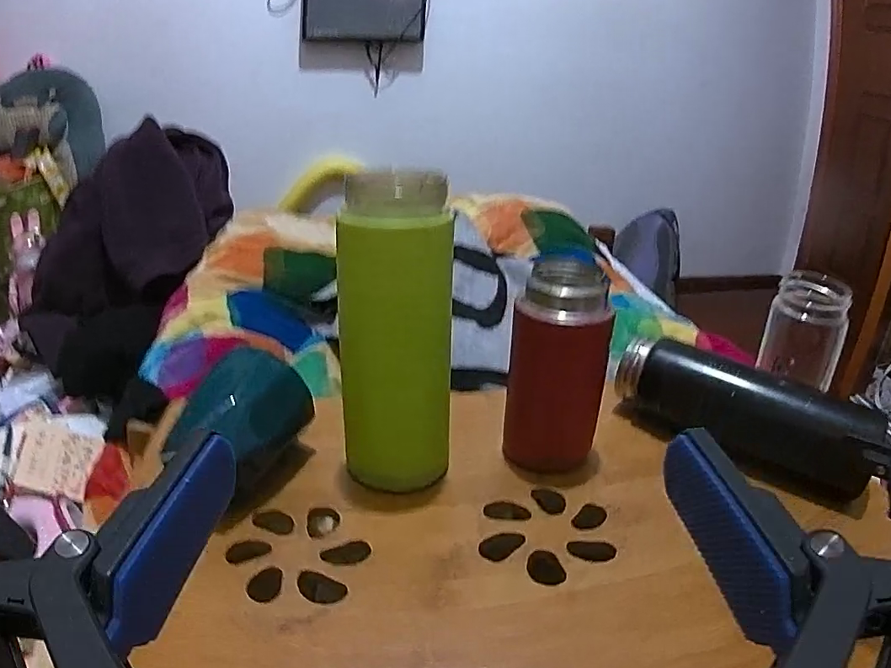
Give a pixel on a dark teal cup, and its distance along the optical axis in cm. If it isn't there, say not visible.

(245,413), 26.1 cm

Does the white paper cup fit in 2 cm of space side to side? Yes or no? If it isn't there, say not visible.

not visible

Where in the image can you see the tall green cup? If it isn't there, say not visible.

(397,333)

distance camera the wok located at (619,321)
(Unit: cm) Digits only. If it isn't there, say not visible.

not visible

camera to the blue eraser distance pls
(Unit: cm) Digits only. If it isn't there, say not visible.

not visible

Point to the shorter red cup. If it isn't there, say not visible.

(557,371)

